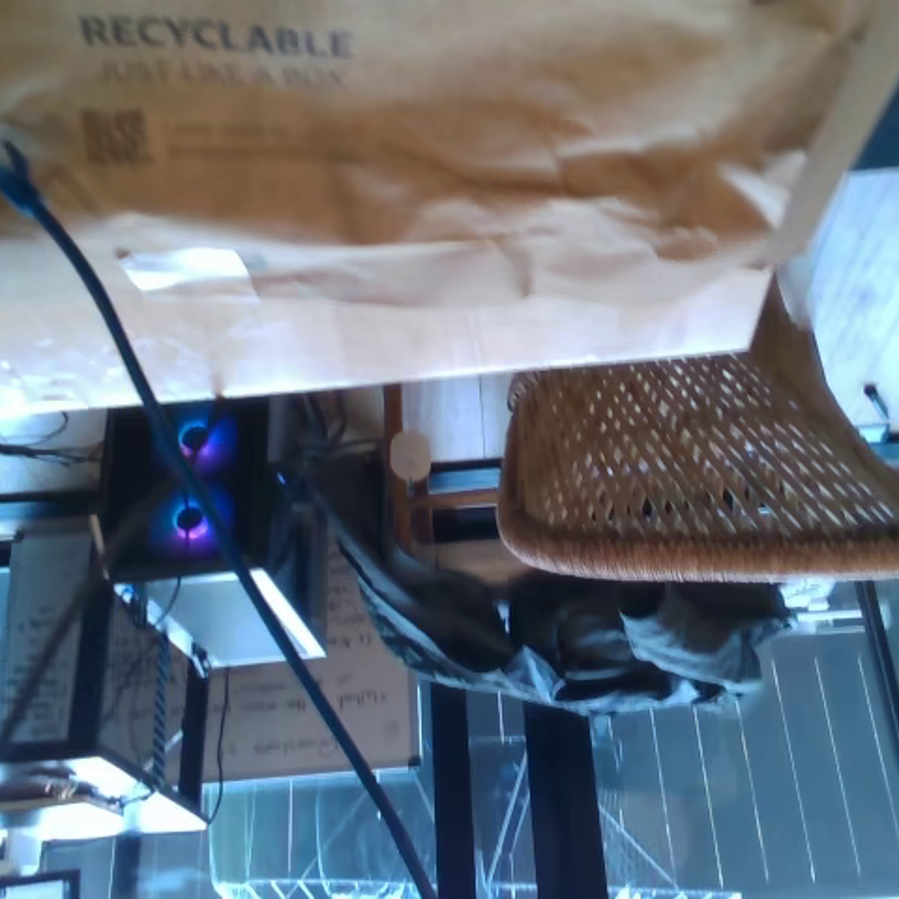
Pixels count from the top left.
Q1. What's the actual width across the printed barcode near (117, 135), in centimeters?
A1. 2.3 cm

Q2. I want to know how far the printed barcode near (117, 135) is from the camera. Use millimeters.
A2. 433 mm

